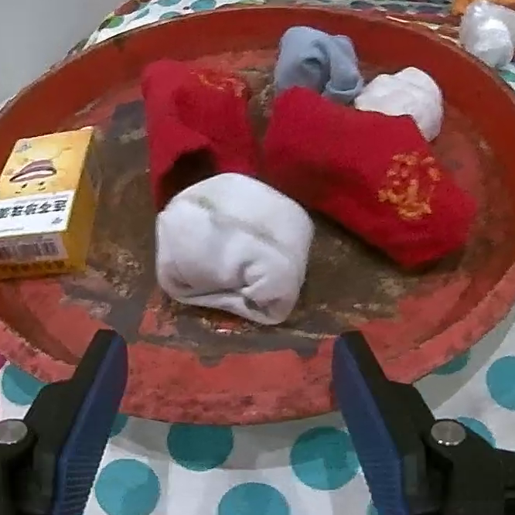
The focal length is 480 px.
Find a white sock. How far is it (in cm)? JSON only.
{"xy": [233, 241], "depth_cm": 17.6}
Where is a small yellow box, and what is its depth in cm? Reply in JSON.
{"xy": [35, 227], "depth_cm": 20.7}
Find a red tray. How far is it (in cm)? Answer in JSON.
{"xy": [212, 367], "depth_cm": 18.0}
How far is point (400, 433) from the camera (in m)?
0.08
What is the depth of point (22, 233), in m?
0.20
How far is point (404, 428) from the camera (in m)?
0.08
